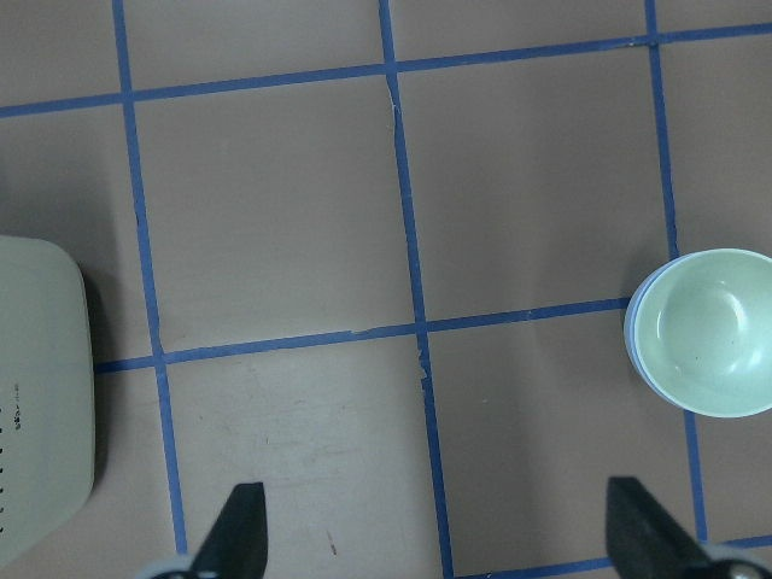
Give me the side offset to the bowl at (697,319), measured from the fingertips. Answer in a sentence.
Measured left/right from the fingertips, the bowl at (697,319) sits 27.2cm to the right.
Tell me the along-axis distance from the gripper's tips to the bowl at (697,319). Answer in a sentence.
Ignoring sideways offset, the bowl at (697,319) is ahead of the fingertips along the tool axis by 35.4cm.
